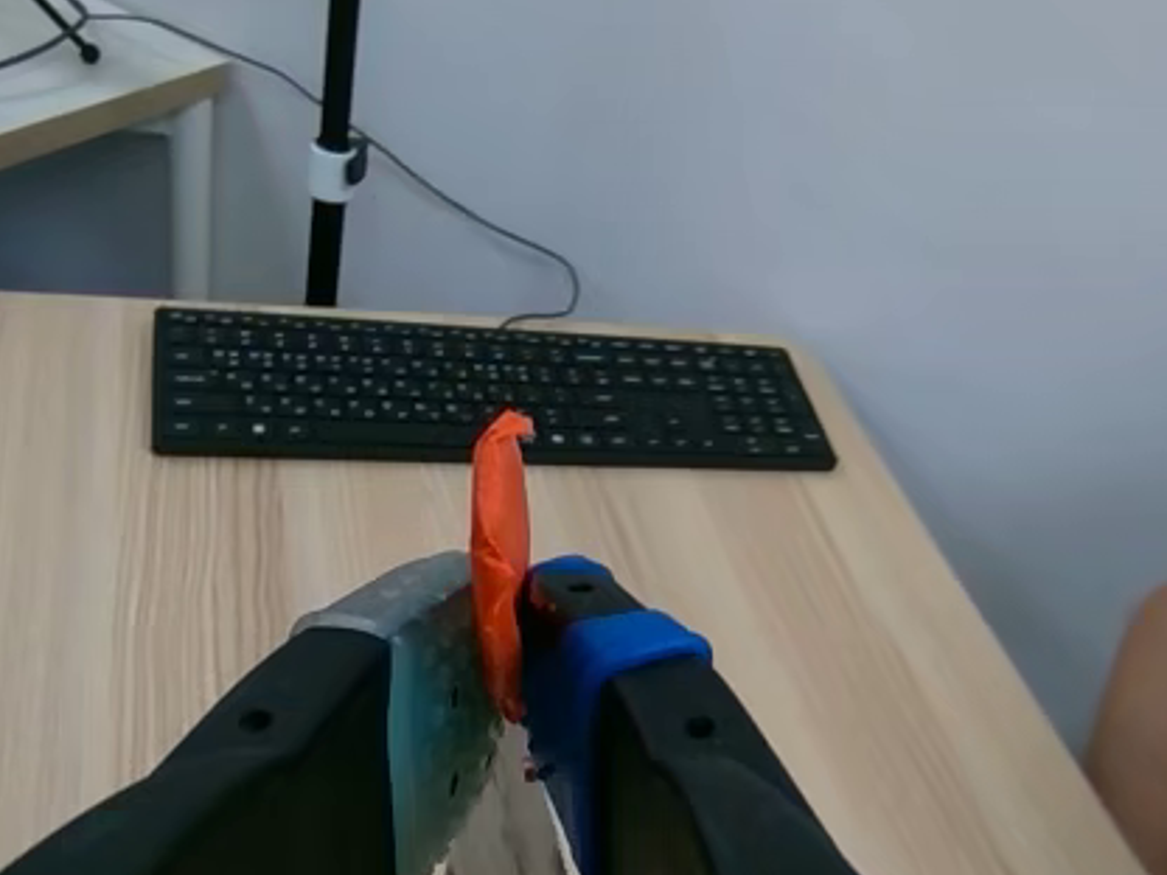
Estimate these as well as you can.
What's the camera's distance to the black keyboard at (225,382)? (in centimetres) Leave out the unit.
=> 61.3
